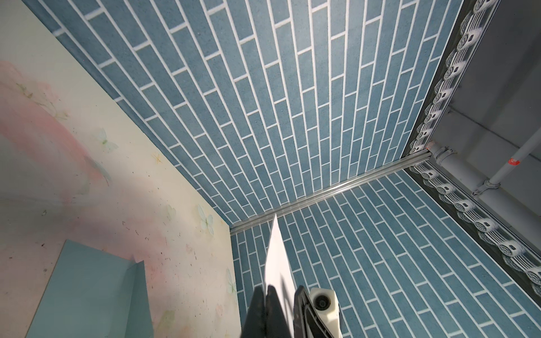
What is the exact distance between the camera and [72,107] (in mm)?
313

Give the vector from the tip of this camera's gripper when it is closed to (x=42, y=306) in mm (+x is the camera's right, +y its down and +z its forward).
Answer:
(-232, 68, 104)

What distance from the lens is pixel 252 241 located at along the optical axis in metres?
0.867

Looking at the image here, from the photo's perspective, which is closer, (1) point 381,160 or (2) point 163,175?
(2) point 163,175

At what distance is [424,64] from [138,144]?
0.798 metres

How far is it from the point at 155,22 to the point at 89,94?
0.179 m

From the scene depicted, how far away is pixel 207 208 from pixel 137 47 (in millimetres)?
469

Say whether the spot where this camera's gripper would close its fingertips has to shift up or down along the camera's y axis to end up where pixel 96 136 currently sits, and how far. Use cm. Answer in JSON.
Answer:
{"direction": "up", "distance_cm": 13.3}

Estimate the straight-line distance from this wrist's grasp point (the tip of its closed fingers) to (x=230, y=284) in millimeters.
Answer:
645

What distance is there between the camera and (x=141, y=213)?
37.8 centimetres

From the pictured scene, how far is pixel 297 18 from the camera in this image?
40.6 centimetres

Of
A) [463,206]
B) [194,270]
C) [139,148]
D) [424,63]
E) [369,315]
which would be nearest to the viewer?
[139,148]

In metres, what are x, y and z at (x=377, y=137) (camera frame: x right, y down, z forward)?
(0.436, -0.165, 0.717)

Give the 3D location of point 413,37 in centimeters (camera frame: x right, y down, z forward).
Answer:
(38.6, -35.4, 48.6)

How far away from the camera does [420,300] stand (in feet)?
1.912

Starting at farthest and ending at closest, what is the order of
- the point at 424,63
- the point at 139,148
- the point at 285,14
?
the point at 424,63 → the point at 139,148 → the point at 285,14

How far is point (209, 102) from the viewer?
48.9 cm

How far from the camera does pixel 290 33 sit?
42.3cm

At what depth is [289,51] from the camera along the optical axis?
0.447 m

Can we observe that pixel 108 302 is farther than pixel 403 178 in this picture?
No

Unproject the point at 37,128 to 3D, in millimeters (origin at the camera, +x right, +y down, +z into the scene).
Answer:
(-302, -72, 254)

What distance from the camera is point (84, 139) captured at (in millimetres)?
315

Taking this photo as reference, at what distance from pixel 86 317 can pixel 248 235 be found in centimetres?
67.9

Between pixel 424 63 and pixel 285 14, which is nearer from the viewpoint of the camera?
pixel 285 14

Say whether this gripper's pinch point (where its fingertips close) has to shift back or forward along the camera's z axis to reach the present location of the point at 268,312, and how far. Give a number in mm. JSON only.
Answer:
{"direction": "back", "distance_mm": 20}

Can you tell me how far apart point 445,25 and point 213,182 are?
774mm

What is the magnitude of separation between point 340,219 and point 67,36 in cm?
90.9
